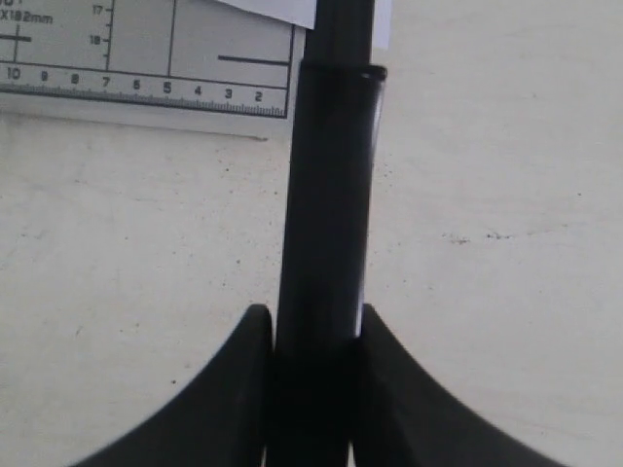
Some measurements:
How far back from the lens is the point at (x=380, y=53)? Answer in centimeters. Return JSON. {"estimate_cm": 20.1}
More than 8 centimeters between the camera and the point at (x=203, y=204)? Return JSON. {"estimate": true}
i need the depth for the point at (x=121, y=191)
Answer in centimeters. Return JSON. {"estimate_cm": 20.1}
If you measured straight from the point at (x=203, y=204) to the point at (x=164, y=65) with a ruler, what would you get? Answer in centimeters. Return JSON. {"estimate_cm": 6.0}
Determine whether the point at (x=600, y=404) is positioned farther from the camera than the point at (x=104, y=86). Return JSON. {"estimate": true}
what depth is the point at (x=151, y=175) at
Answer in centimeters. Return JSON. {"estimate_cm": 20.1}
